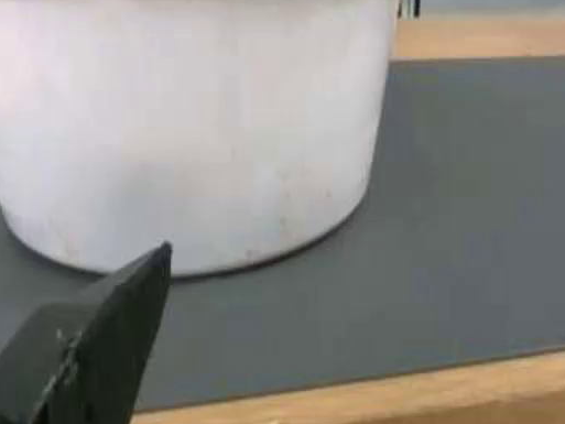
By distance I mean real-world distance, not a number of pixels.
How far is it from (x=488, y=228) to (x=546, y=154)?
109 millimetres

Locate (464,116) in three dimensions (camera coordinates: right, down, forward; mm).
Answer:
(140, -55, 406)

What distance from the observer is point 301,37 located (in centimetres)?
19.9

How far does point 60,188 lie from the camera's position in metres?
0.219

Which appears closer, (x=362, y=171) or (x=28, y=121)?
(x=28, y=121)

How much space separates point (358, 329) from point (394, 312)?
18 mm

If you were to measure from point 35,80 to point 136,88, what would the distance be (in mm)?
37

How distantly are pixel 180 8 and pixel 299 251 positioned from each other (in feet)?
0.332

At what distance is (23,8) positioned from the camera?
0.188 m

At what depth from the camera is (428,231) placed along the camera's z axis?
26.1 cm

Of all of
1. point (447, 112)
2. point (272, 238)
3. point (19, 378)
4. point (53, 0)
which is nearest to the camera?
point (19, 378)

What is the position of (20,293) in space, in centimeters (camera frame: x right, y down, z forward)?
(-10.8, 2.6, 23.2)

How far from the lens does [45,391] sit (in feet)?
0.277

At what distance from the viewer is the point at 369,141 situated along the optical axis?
0.260 m

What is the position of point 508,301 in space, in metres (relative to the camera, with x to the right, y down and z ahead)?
(0.094, 0.027, 0.214)

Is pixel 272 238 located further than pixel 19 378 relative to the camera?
Yes

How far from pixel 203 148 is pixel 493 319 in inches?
4.84

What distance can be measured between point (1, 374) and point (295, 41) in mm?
137

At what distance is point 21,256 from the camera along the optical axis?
0.841ft

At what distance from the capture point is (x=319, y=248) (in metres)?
0.252

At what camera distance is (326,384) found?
0.182 metres

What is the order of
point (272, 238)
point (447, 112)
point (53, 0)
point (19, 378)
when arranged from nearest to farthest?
point (19, 378) → point (53, 0) → point (272, 238) → point (447, 112)

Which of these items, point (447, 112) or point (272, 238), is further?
point (447, 112)
